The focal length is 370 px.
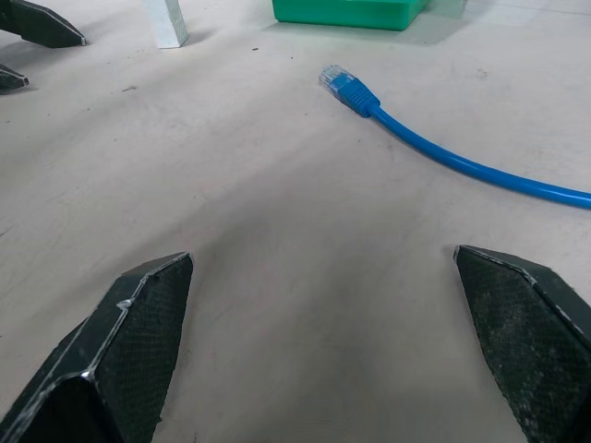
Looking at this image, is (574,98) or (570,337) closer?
(570,337)

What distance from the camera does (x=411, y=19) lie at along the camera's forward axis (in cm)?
21.6

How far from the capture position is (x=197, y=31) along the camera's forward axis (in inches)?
10.11

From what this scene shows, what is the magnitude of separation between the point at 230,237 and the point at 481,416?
0.272ft

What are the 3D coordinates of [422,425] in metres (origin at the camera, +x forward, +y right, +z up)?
(0.079, 0.029, -0.045)

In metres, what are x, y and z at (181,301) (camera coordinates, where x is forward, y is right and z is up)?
(0.092, -0.028, -0.020)

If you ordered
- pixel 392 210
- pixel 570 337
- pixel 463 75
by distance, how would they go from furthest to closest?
1. pixel 463 75
2. pixel 392 210
3. pixel 570 337

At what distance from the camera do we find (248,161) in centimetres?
14.7

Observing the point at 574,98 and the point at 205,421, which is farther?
the point at 574,98

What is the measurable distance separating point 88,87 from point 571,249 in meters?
0.25

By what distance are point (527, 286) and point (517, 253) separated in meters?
0.04

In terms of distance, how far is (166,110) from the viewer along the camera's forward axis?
0.602ft

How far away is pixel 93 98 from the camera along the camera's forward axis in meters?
0.20

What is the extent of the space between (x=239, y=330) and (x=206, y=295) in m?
0.02

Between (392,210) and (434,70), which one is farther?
(434,70)

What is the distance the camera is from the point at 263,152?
0.490 feet

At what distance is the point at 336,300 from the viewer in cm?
10.0

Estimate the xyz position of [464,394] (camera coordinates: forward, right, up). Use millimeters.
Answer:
(83, 40, -40)

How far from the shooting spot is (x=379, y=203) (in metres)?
0.12

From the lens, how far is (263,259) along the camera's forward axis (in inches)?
4.43

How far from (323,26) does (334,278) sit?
0.19m

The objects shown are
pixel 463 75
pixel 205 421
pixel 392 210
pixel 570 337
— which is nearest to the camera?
pixel 570 337

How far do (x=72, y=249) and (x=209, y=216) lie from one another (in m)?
0.05
